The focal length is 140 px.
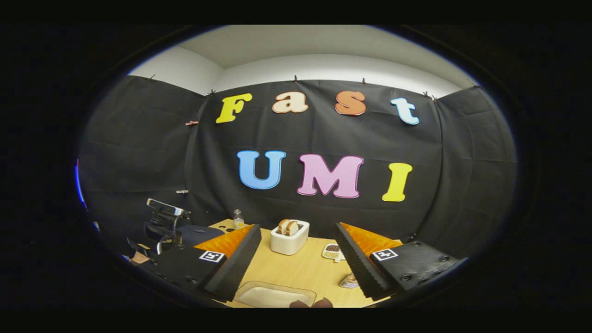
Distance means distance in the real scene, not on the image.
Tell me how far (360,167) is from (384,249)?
70.5cm

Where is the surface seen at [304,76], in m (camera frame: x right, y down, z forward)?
(0.059, -0.828, 0.729)

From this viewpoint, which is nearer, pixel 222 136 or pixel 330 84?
pixel 330 84

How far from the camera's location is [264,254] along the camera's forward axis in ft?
1.94

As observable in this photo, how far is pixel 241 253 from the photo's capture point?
0.09 metres

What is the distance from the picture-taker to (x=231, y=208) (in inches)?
36.71

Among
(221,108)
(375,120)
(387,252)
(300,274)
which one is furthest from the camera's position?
(221,108)

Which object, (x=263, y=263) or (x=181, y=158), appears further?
(x=181, y=158)

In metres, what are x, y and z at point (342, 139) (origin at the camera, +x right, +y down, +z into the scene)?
(0.251, -0.234, 0.716)

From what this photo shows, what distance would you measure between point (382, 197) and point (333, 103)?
27.03 inches

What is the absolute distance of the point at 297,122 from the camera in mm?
763

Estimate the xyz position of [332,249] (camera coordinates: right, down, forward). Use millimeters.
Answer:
(195, 443, 644)

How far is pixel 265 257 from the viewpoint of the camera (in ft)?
1.85

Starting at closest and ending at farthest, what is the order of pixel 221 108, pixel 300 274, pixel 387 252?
pixel 387 252, pixel 300 274, pixel 221 108

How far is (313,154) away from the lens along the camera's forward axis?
30.06 inches

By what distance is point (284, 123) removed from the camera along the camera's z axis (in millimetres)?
783

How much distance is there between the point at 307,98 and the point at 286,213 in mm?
824

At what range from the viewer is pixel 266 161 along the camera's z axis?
0.84 metres

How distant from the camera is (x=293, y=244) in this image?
1.858ft

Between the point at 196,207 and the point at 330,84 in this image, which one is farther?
the point at 196,207

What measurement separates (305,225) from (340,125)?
655 mm

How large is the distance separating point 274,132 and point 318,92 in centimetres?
41.3

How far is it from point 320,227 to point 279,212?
27.8cm
